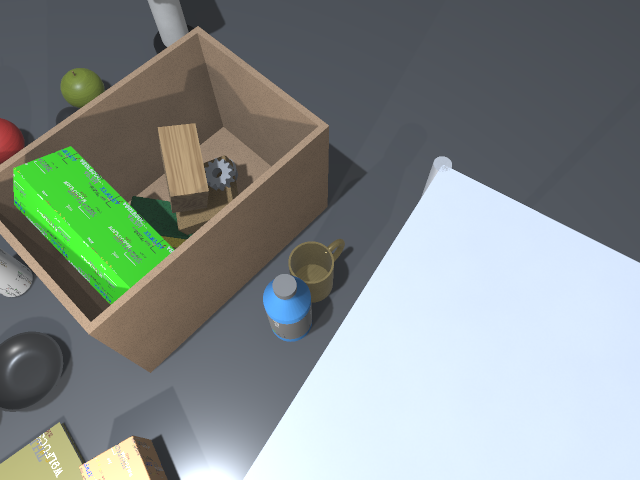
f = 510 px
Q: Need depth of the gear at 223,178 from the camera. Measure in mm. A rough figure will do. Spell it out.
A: Seven hundred forty-seven millimetres
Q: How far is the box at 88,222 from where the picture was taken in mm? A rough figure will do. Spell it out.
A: Six hundred millimetres
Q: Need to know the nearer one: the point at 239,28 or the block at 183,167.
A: The block at 183,167
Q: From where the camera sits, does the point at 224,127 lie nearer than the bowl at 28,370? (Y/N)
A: N
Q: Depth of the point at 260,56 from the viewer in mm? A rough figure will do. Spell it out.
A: One thousand thirteen millimetres
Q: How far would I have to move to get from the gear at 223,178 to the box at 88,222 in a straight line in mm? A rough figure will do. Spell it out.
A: Two hundred eight millimetres
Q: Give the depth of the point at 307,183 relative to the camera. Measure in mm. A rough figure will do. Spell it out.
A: Seven hundred forty millimetres
